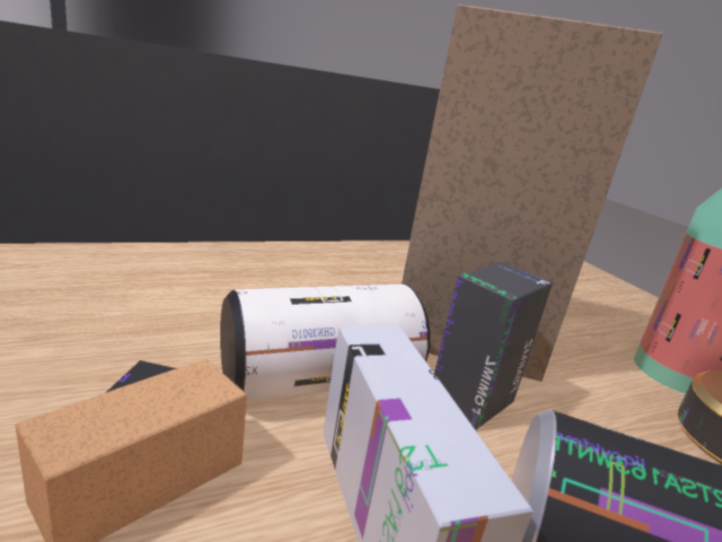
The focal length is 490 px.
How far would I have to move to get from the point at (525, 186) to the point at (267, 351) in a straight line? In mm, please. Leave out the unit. 195
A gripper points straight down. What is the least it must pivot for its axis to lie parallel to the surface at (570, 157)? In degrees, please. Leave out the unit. 0
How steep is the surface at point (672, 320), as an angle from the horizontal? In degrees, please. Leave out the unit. 90
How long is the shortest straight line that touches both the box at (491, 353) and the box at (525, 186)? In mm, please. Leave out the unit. 17
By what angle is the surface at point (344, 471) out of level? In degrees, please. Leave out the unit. 90
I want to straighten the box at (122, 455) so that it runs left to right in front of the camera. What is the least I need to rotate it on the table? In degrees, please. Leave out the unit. 46
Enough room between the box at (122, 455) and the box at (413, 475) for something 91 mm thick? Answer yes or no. No.
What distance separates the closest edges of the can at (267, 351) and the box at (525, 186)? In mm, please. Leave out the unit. 12
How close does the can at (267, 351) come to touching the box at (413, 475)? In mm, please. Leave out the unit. 16
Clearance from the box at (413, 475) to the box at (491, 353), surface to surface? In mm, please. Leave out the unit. 48
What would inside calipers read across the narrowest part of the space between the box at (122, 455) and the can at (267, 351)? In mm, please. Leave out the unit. 13
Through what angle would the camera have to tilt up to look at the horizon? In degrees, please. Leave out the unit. 22
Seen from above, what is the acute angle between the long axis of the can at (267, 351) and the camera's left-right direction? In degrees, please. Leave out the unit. 22
